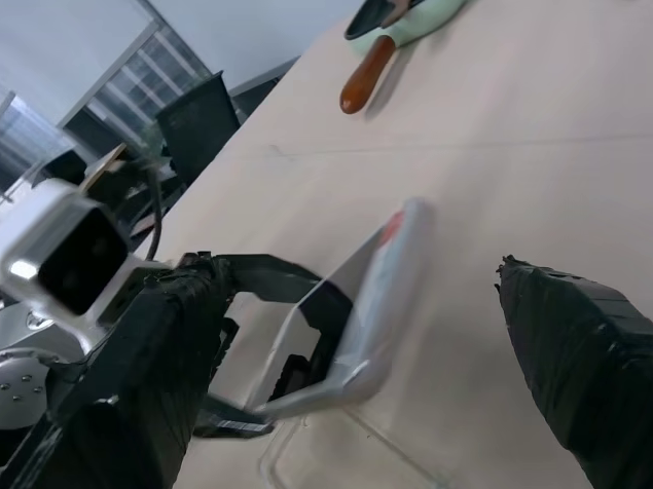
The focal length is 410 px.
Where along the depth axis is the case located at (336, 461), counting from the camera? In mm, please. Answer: 212
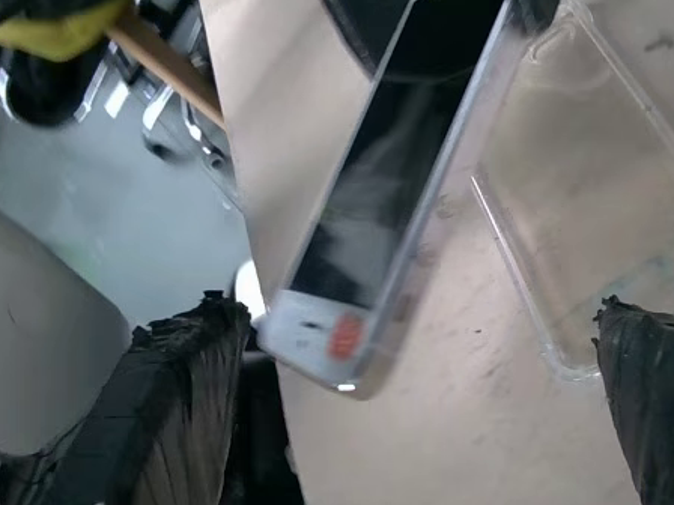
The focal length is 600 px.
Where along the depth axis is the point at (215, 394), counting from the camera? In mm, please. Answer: 86
